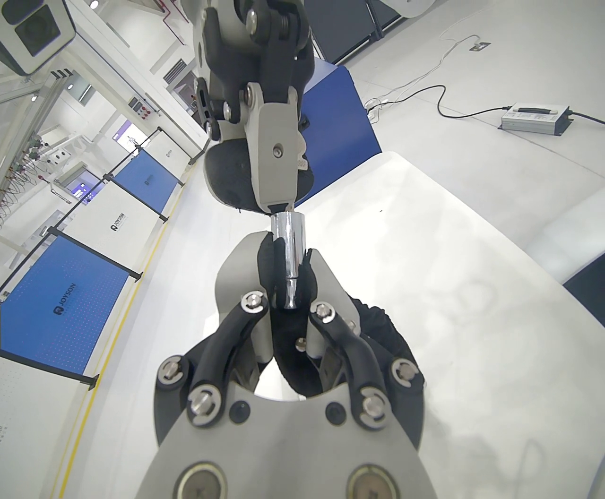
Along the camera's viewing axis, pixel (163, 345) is 1.82 m out.
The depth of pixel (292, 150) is 0.10 m.
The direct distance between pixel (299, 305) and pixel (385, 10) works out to 4.60 m.
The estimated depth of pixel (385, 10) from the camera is 2.88 m.
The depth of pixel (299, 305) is 0.11 m.
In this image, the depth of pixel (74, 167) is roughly 4.57 m.
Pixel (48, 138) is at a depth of 4.35 m.
